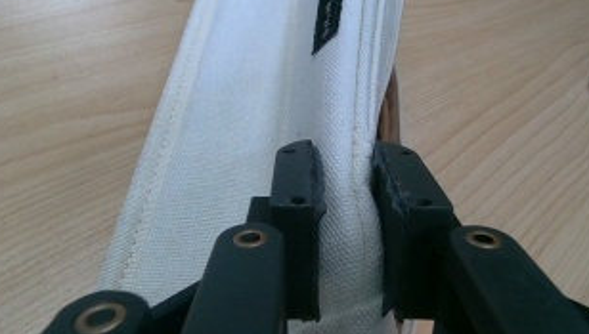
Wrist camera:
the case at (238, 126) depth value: 7.8 inches
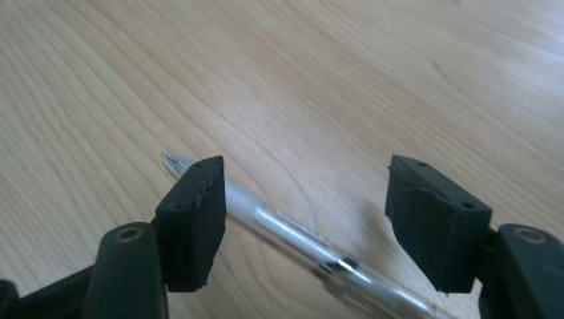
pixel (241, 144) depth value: 5.5 inches
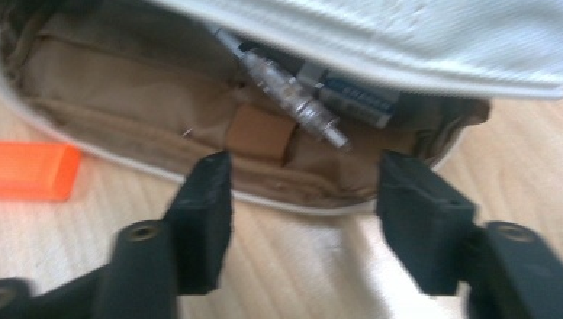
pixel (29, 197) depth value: 5.2 inches
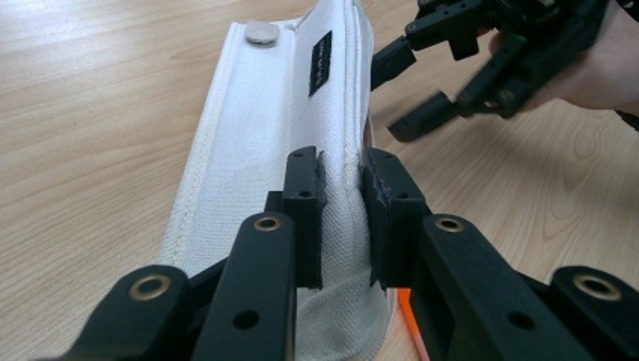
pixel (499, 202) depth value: 9.8 inches
